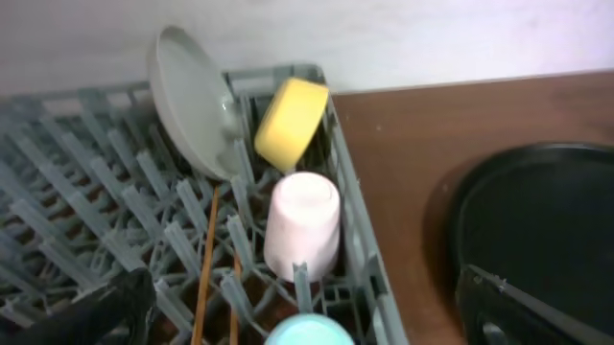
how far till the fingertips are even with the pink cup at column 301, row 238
13.6 cm
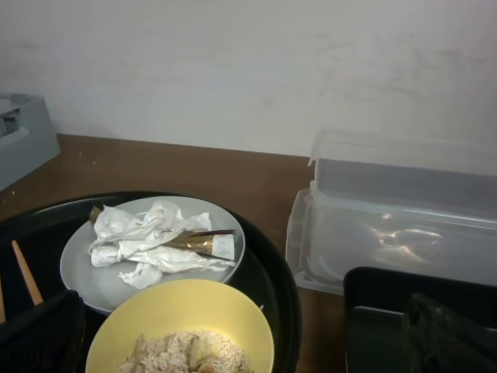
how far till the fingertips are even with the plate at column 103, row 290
18.0 cm
